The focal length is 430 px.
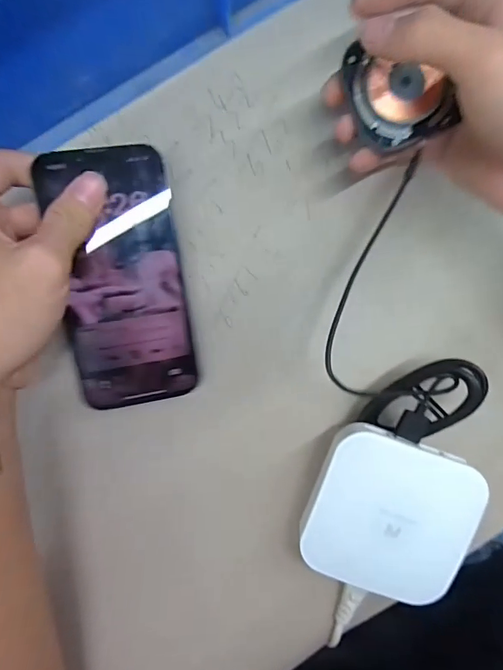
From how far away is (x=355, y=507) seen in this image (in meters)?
0.242

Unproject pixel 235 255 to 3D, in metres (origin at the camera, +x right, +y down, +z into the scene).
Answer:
(-0.011, -0.051, 0.277)

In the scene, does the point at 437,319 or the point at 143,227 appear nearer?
the point at 143,227

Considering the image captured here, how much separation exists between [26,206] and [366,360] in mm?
219

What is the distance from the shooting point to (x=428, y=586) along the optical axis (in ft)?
0.803

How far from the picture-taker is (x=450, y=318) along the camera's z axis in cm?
28.1

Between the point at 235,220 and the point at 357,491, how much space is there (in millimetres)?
180

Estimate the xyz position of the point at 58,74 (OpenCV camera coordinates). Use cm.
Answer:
(-11.0, -14.9, 24.4)

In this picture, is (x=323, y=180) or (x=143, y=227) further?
(x=323, y=180)

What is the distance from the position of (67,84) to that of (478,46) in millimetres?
218

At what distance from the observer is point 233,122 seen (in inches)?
10.94

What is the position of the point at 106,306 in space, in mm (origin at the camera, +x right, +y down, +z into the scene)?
(-83, -17, 245)

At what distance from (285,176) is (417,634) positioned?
0.375m

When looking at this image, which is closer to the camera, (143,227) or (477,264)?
(143,227)

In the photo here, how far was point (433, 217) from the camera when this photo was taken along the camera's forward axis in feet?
0.911

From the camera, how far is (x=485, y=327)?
0.282m

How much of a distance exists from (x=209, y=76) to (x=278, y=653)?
0.373 m

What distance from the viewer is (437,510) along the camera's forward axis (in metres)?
0.241

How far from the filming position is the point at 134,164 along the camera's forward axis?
0.238 m

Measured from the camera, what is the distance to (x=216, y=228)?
276 mm

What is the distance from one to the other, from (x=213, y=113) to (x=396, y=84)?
4.46 inches
